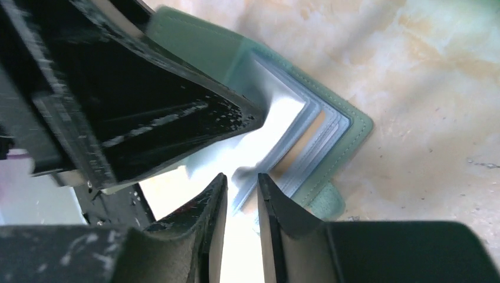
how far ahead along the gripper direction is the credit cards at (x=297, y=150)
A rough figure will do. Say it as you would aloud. seventeen millimetres
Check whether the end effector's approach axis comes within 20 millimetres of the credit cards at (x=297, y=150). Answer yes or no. no
